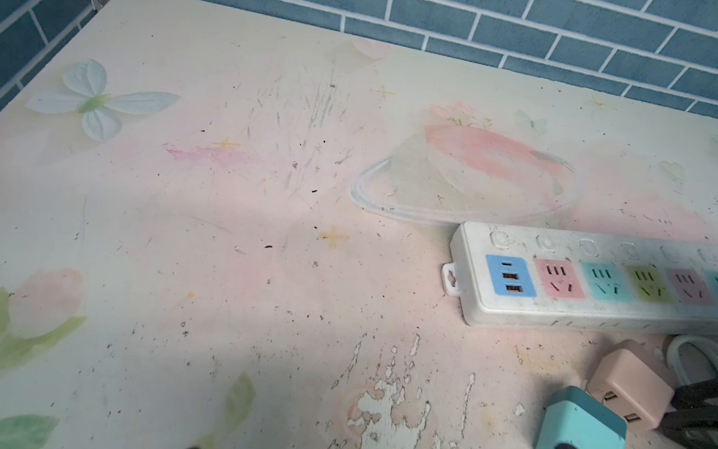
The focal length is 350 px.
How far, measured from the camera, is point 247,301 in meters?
0.249

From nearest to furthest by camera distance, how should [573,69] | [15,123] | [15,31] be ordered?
1. [15,123]
2. [15,31]
3. [573,69]

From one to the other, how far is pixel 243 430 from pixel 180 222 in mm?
157

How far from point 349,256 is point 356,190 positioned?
69 mm

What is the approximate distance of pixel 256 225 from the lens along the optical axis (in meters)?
0.290

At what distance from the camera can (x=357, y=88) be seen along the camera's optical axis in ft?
1.416

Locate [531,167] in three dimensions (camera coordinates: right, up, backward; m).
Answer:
(0.198, 0.060, -0.395)

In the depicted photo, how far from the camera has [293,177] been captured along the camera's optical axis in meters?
0.327

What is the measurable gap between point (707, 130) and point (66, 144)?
813mm

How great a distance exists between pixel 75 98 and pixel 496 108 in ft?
1.493

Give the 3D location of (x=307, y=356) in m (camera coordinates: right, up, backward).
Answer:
(-0.034, -0.084, -0.232)

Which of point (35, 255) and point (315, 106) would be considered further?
point (315, 106)

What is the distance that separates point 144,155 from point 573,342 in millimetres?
393

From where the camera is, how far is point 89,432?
0.629 ft

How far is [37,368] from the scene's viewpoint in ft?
0.683

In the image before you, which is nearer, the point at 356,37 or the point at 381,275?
the point at 381,275

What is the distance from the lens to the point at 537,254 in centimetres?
28.2

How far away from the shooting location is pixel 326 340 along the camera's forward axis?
240 millimetres

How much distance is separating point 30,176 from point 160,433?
224 mm

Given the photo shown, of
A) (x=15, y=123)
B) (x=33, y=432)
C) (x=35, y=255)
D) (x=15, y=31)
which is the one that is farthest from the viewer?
(x=15, y=31)

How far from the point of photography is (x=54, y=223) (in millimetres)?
268

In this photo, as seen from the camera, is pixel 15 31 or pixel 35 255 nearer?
pixel 35 255

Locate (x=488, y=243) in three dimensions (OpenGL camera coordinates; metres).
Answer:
(0.107, -0.016, -0.280)
